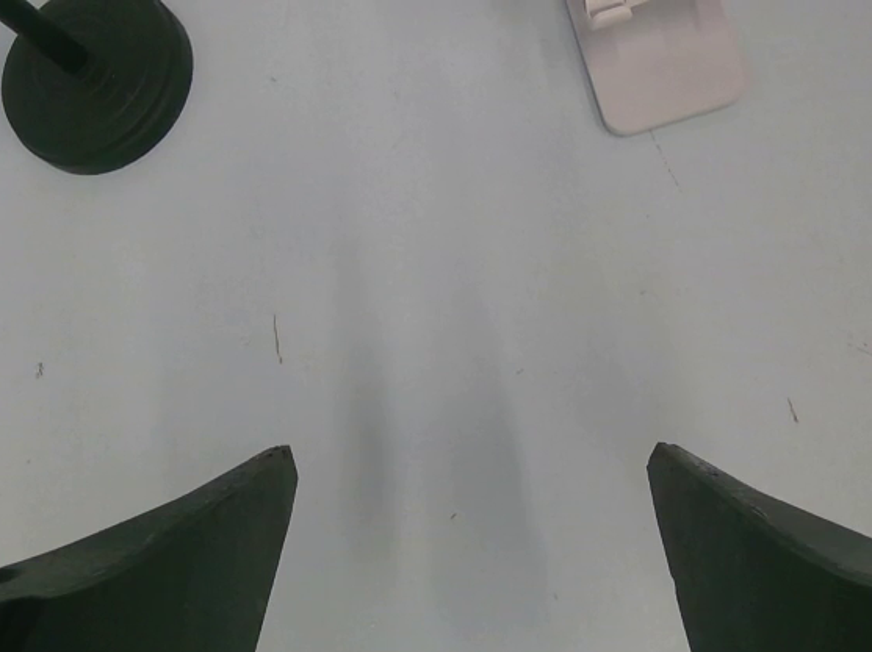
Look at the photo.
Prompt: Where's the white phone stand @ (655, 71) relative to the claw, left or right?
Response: right

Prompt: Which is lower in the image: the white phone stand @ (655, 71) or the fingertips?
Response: the fingertips

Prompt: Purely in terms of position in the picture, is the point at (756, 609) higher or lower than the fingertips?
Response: lower

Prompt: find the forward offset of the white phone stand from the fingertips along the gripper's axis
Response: approx. 8.3 in

